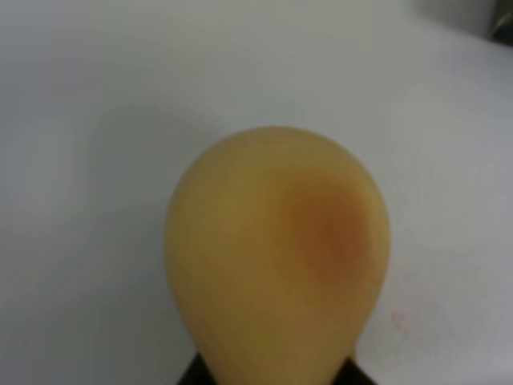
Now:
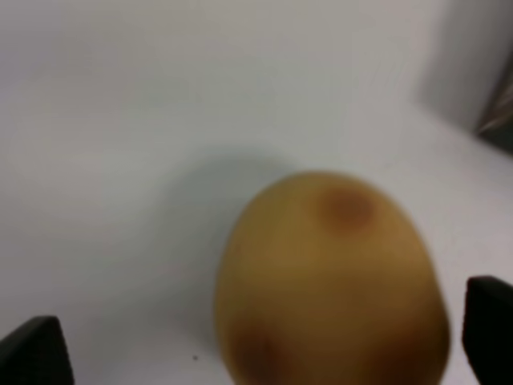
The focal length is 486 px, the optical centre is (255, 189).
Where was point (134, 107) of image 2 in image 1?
[108, 72]
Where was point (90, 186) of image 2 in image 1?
[77, 169]
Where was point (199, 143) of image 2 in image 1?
[188, 100]
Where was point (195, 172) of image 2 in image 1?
[188, 134]
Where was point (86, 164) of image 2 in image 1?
[68, 146]
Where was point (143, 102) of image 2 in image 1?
[118, 65]
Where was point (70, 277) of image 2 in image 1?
[74, 271]
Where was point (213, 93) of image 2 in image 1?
[193, 40]
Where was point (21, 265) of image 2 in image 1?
[20, 268]
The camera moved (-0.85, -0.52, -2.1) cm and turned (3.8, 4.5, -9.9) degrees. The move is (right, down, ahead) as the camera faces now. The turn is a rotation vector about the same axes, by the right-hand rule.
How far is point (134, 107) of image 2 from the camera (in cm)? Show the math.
Match in image 1: (108, 72)
Lens distortion: small
With the camera's turn undone = (108, 72) rotated by (-3.8, -4.5, 9.9) degrees = (88, 76)
Disparity in x = 88 - 134 = -46 px
Pixels from centre = 88 - 255 = -167 px
Depth = (focal length * move right - pixels from centre * move ahead) / disparity = (486 * (-0.85) - (-167) * (-2.1)) / (-46) = (-413.1 - 350.7) / (-46) = -763.8 / (-46) = 16.6 cm
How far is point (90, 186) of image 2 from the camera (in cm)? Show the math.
Match in image 1: (77, 169)
Lens distortion: small
With the camera's turn undone = (77, 169) rotated by (-3.8, -4.5, 9.9) degrees = (37, 166)
Disparity in x = 37 - 90 = -53 px
Pixels from centre = 37 - 255 = -218 px
Depth = (focal length * move right - pixels from centre * move ahead) / disparity = (486 * (-0.85) - (-218) * (-2.1)) / (-53) = (-413.1 - 457.8) / (-53) = -870.9 / (-53) = 16.4 cm
